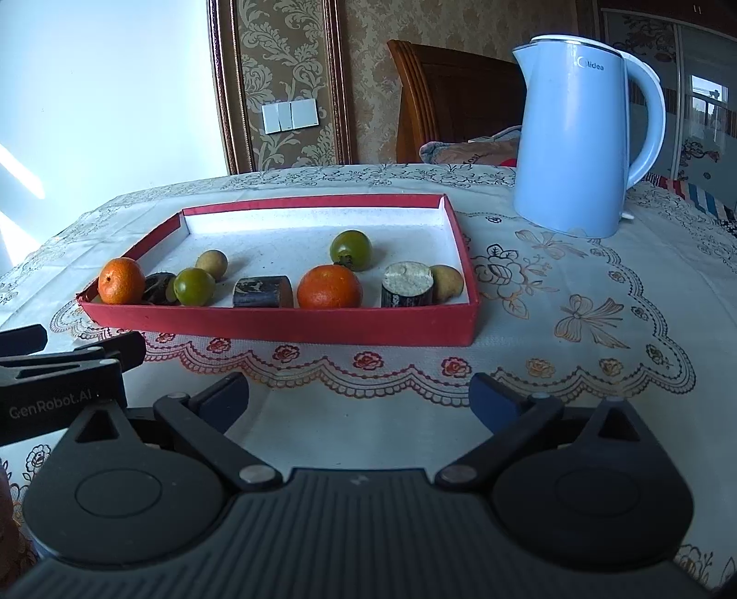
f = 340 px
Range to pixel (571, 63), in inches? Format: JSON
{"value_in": 10}

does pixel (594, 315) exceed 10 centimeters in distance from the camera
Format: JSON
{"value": true}

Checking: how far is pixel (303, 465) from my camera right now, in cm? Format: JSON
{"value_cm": 15}

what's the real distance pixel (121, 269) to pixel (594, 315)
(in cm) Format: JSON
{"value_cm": 36}

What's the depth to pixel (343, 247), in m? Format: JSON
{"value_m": 0.27}

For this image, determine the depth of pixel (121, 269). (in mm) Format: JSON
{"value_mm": 222}

